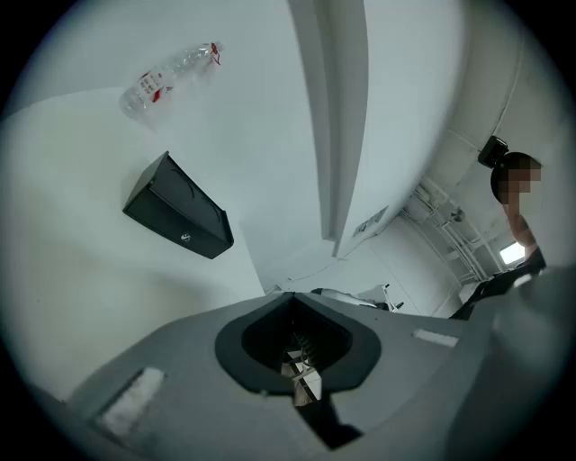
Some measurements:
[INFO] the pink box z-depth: pink box not visible
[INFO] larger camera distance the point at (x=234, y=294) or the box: the point at (x=234, y=294)
